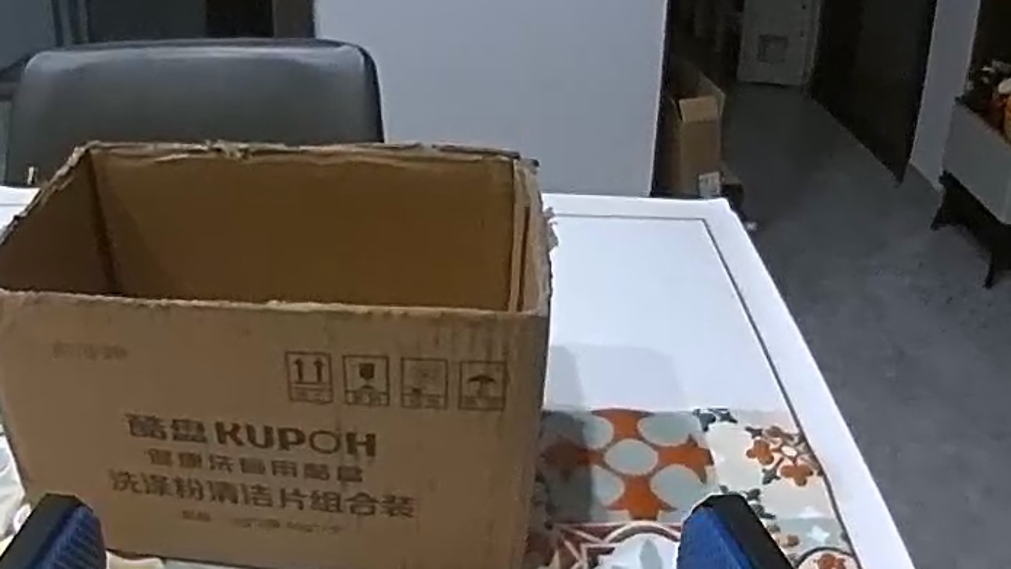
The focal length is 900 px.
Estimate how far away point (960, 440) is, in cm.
146.0
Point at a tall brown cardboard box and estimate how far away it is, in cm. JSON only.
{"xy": [261, 354], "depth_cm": 32.4}
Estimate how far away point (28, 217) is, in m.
0.387
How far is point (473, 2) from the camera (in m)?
1.425
